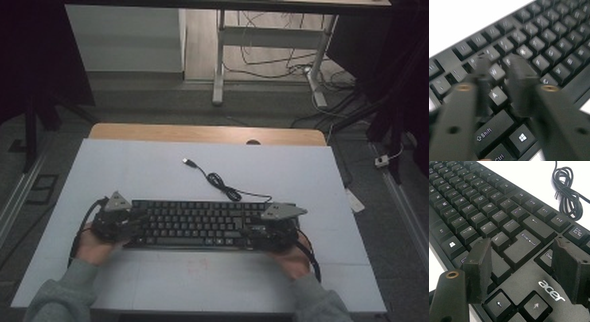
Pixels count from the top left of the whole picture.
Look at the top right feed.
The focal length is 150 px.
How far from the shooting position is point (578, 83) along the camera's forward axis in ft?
0.493

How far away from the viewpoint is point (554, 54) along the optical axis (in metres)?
0.157

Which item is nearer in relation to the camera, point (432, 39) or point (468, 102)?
point (468, 102)

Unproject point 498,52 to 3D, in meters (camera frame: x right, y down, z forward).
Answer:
(-0.012, -0.028, 0.147)

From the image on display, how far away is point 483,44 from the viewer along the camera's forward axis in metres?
0.149

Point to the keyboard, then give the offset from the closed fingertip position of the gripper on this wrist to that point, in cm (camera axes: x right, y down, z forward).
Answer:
(554,43), offset (6.0, -3.7, 6.3)

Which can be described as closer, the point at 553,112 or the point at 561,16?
the point at 553,112

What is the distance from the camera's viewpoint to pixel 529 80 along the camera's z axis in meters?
0.085

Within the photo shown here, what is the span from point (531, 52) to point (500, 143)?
9.3cm

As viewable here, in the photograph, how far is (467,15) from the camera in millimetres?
190

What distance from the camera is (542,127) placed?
0.075m

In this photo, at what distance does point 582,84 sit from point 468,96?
0.394 ft

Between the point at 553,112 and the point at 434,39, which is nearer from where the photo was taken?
the point at 553,112

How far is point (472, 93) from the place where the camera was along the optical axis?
2.88 inches

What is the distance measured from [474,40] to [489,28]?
0.024 metres

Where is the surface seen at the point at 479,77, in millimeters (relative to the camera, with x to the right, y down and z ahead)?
(-17, -2, 83)

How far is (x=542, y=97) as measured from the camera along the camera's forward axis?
0.076 m

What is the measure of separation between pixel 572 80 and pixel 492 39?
0.296 feet
